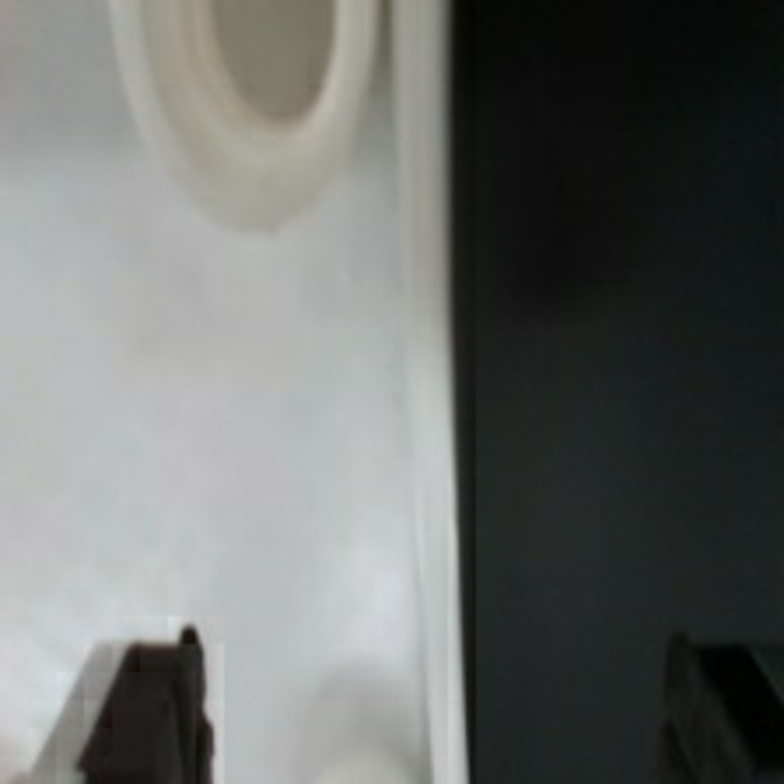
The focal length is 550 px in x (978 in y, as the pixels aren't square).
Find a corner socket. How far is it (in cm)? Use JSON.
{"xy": [253, 89], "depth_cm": 11.3}
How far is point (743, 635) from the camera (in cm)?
16.1
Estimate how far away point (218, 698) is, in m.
0.144
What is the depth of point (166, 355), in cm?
12.3
